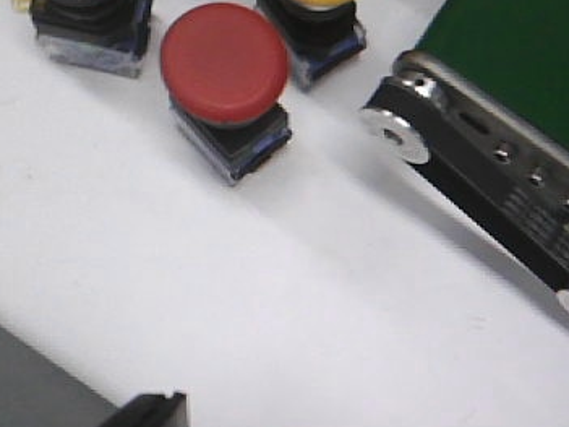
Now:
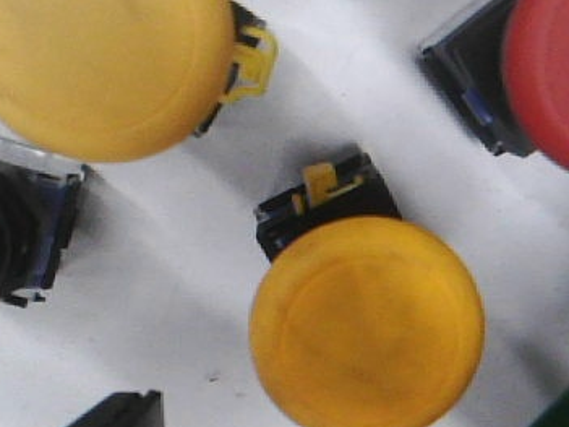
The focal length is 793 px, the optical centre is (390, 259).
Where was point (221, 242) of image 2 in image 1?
hidden
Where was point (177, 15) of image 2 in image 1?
out of view
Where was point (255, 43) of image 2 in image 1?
out of view
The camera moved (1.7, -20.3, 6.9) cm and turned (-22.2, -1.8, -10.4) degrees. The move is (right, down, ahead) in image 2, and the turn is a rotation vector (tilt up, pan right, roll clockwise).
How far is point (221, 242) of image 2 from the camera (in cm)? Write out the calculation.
In image 1: hidden, so can't triangulate
Depth ≈ 19.7 cm
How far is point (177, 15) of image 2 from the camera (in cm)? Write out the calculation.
In image 1: out of view, so can't triangulate
Depth ≈ 11.2 cm
